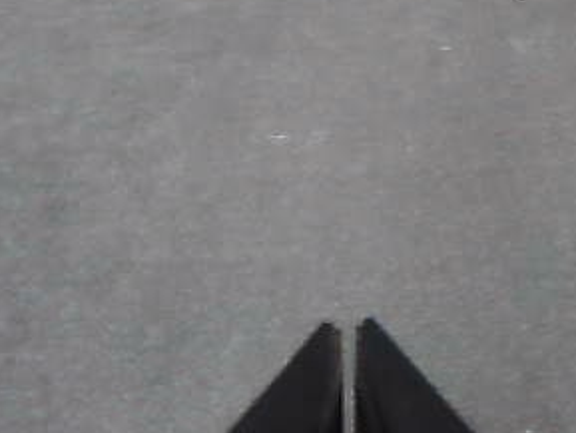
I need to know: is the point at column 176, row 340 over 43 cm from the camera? no
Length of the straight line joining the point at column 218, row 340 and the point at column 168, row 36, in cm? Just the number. 21.5
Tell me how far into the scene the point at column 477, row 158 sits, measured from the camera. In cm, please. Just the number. 34.8
